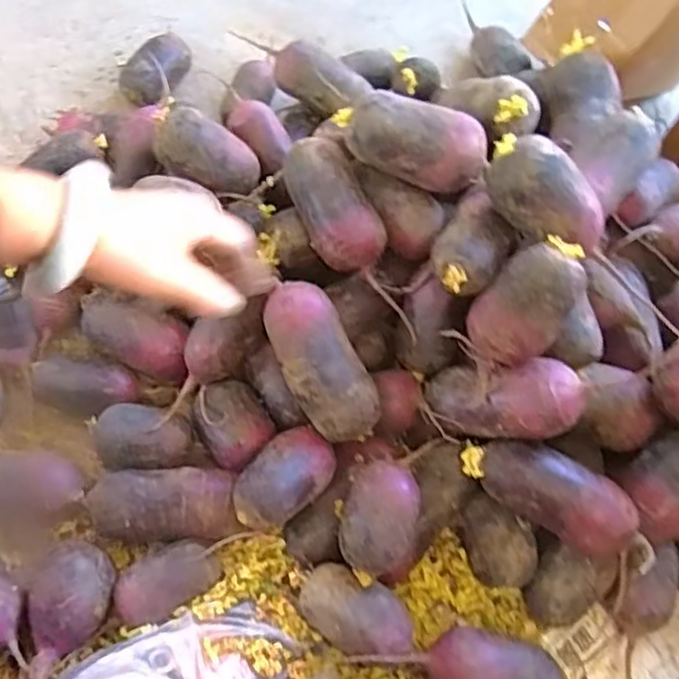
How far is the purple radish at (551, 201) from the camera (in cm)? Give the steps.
Edges: (496, 143), (590, 253)
Physical size ~ 12.0 cm
Size in the image = sqrt((590 - 496)**2 + (253 - 143)**2) = 145 px
Focal length ~ 660 px
Distance = focal length * physical size / size in the image = 660 * 12.0 / 145 = 54.6 cm
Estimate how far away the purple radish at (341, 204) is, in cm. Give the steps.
Edges: (300, 140), (365, 270)
Physical size ~ 13.6 cm
Size in the image = sqrt((365 - 300)**2 + (270 - 140)**2) = 145 px
Distance = focal length * physical size / size in the image = 660 * 13.6 / 145 = 61.9 cm
